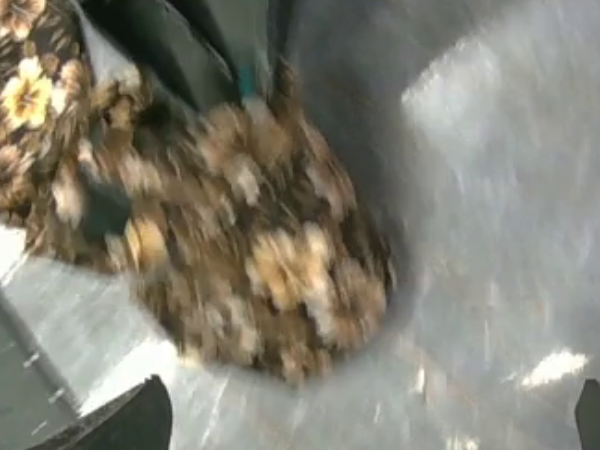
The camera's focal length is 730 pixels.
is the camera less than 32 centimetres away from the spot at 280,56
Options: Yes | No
Yes
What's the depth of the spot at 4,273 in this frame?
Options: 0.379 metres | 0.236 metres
0.379 metres
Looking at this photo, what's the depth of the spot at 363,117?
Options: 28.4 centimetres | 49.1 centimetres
28.4 centimetres
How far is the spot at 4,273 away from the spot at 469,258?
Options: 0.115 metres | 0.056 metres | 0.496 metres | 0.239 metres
0.239 metres
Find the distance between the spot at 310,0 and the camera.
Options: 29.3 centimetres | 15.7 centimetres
29.3 centimetres
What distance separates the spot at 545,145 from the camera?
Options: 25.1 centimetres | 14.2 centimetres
25.1 centimetres
